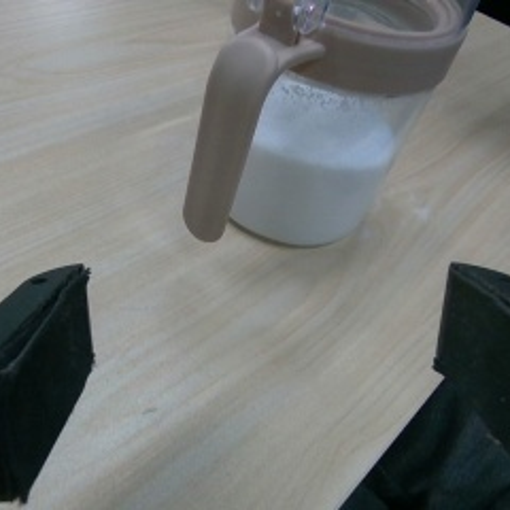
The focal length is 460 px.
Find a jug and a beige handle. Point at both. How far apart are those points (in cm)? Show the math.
Jug: at (330, 69), depth ≈ 14.0 cm
Beige handle: at (256, 58), depth ≈ 12.5 cm
Difference across the image ≈ 2.4 cm
Depth difference = 14.0 - 12.5 = 1.5 cm
Total distance = sqrt(difference across the image^2 + depth difference^2) = sqrt(2.4^2 + 1.5^2) = 2.8 cm
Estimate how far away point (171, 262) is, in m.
0.187
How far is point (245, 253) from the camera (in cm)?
19.6
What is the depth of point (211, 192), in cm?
15.2
